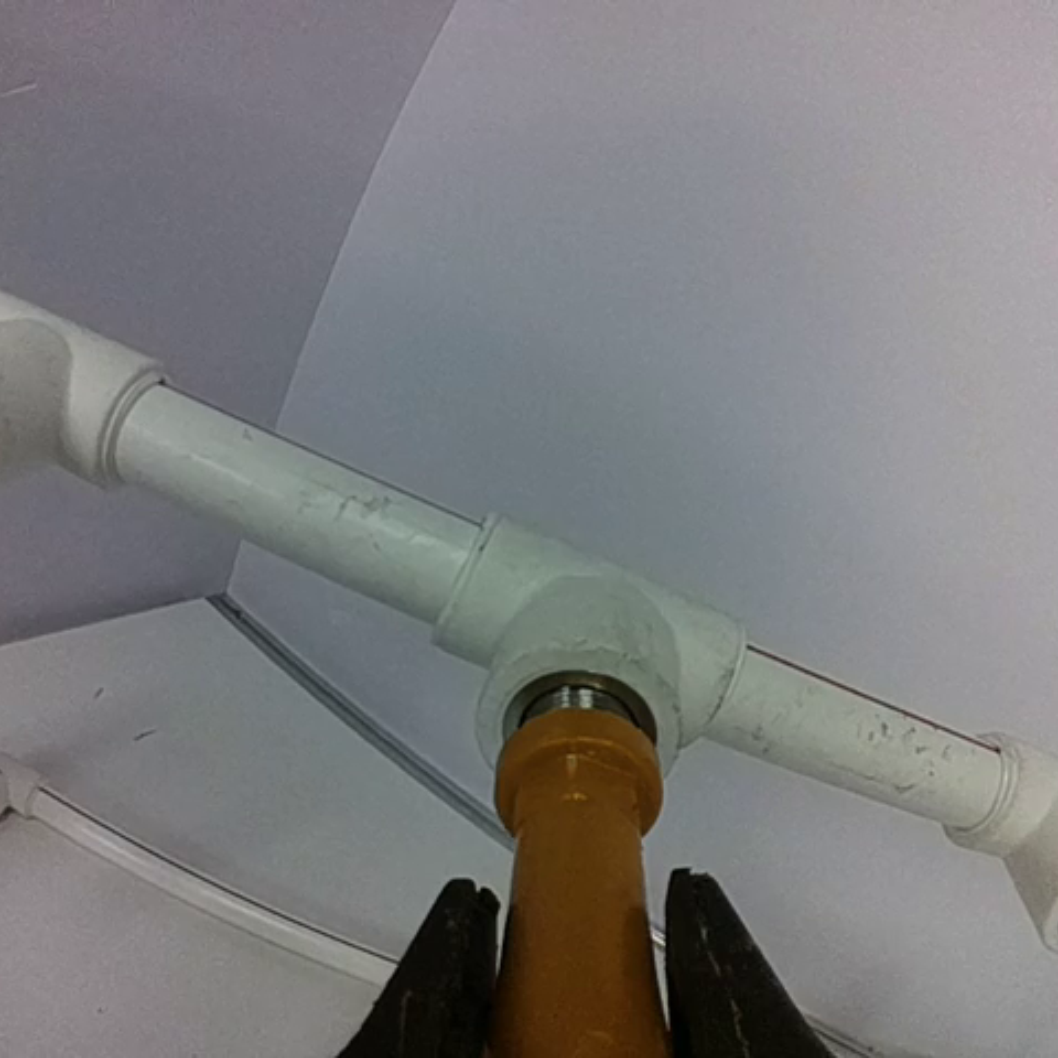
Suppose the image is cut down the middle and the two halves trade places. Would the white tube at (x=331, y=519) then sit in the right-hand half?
yes
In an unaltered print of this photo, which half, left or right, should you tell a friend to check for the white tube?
left
